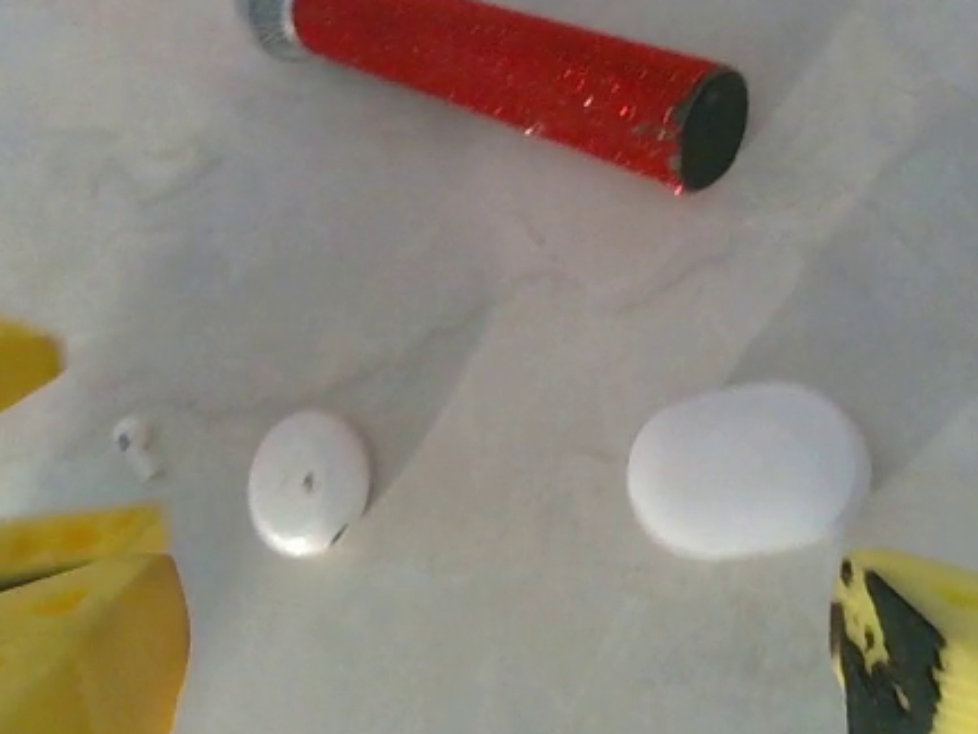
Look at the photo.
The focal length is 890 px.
**Question:** Would denying that the small round white disc at (309, 481) is to the right of the tiny white earbud at (134, 442) be a mistake?
**Answer:** Yes

**Question:** Which way should I push the small round white disc at (309, 481) to get it closer to the tiny white earbud at (134, 442): right or left, from the camera's view?
**Answer:** Left

